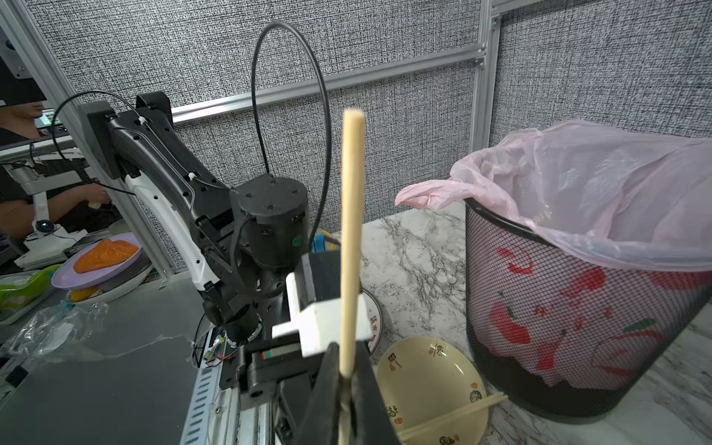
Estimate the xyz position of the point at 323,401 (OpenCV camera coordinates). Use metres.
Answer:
(-0.006, 0.046, 0.067)

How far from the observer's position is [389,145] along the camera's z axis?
0.788m

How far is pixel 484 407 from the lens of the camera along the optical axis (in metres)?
0.329

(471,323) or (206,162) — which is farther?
(206,162)

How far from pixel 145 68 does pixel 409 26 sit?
0.646 m

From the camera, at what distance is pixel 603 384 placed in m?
0.275

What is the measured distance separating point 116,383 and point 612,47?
112.5 centimetres

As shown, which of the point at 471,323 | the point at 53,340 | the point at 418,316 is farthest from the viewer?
the point at 53,340

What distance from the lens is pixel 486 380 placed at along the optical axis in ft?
1.216

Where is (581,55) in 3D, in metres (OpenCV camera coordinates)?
(0.505, -0.321, 0.533)

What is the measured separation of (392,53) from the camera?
67.5 cm

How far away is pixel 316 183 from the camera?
0.780 meters

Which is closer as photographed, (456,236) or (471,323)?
(471,323)

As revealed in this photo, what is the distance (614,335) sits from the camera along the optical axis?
23.7 cm

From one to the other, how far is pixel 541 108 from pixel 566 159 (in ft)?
1.472

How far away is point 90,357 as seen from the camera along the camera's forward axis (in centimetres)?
52.9

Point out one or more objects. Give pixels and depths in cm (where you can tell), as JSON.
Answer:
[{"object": "cream bowl", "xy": [427, 378], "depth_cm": 38.5}, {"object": "bare sticks", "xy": [352, 230]}]

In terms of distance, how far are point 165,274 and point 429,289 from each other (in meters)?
0.739
